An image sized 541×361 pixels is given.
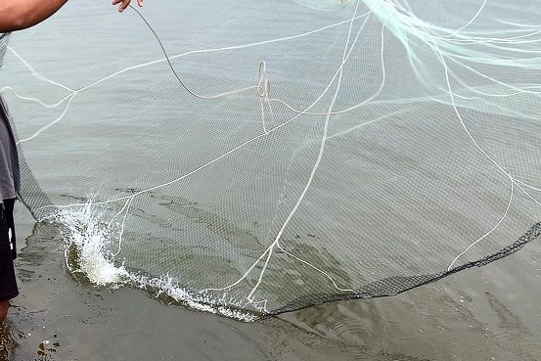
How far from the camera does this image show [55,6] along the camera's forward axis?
8.06ft

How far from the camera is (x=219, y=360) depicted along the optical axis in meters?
3.73

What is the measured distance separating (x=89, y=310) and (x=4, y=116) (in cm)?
126

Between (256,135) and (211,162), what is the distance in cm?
29

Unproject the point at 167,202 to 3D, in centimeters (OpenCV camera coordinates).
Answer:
(-54, 12, 440)

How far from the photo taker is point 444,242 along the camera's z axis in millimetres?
3693

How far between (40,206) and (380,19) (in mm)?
1998

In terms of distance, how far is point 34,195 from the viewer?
14.0 ft

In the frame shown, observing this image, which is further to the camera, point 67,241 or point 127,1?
point 67,241

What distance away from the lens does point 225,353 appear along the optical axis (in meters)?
3.77

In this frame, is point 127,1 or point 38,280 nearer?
point 127,1

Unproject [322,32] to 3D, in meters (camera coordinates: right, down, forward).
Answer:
(0.27, -0.76, 4.31)

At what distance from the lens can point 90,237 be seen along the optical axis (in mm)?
4400

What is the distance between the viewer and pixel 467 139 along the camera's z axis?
3.93 meters

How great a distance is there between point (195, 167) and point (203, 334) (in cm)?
94

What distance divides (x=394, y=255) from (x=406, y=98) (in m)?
0.83

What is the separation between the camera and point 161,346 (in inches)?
149

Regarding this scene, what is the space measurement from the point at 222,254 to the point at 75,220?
92 cm

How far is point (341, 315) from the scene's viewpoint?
4.05 metres

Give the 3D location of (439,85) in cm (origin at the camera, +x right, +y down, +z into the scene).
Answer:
(82, -46, 407)

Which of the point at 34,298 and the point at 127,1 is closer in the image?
the point at 127,1
